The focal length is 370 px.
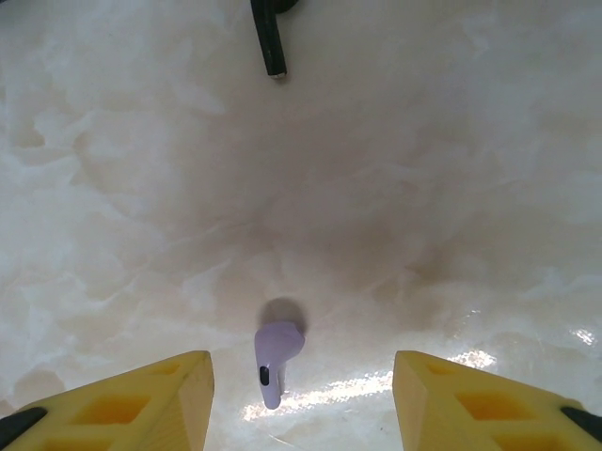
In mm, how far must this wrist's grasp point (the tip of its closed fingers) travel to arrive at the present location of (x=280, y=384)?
43

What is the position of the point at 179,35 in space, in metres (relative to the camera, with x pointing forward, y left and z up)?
(0.117, 0.039, 0.062)

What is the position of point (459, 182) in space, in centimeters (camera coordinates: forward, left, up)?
(10.9, -4.7, 1.4)

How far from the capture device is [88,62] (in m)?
0.124

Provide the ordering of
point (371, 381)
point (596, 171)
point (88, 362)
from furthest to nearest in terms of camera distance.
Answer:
point (88, 362), point (371, 381), point (596, 171)

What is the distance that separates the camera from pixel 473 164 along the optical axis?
0.108 m

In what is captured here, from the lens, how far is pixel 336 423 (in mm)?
129

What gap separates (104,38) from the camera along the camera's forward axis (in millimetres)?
121

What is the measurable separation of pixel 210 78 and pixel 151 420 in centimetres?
9.8

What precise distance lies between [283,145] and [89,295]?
0.094m

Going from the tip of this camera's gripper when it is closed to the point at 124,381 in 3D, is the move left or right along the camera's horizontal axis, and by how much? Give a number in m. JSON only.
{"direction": "left", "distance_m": 0.036}

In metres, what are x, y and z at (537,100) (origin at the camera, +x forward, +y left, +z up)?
(0.102, -0.066, 0.036)

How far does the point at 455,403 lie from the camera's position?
66 millimetres

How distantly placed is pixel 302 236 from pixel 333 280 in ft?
0.058

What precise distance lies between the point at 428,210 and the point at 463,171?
0.015 meters

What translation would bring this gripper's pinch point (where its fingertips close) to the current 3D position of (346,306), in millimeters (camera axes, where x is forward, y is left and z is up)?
(29, -14, 10)

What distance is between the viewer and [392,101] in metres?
0.109

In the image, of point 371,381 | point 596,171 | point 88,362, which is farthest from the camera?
point 88,362

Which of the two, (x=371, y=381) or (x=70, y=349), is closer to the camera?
(x=371, y=381)

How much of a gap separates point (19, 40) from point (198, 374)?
13.1 centimetres

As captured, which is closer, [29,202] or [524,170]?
[524,170]

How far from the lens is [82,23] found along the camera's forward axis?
122 millimetres

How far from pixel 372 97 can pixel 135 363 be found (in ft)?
0.419

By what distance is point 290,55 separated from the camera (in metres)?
0.112

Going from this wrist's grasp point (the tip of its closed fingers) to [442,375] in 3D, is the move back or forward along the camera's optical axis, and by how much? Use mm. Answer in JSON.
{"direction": "back", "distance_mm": 17}

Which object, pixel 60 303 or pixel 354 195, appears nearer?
pixel 354 195

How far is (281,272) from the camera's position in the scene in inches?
4.88
